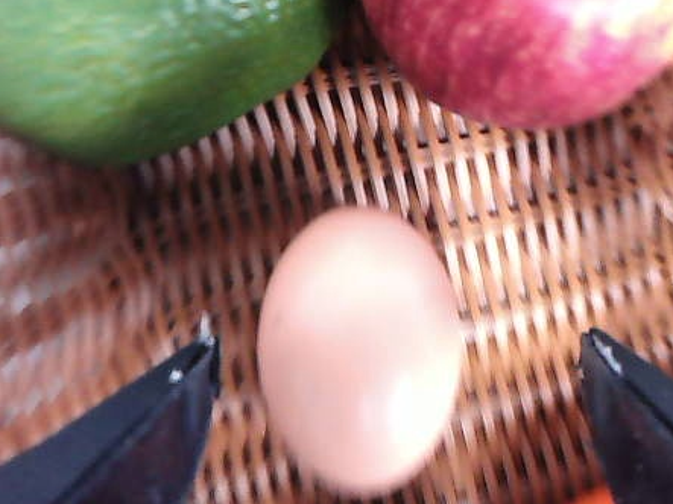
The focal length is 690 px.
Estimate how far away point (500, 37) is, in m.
0.110
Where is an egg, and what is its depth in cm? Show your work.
Pixel: (362, 346)
Edges: (360, 208), (360, 495)
Apparent size = 495 - 208 = 287 px
Actual size ≈ 5.8 cm
Depth = focal length * actual size / apparent size = 690 * 5.8 / 287 = 13.9 cm
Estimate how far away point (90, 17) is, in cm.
11.7
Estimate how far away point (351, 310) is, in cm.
13.6
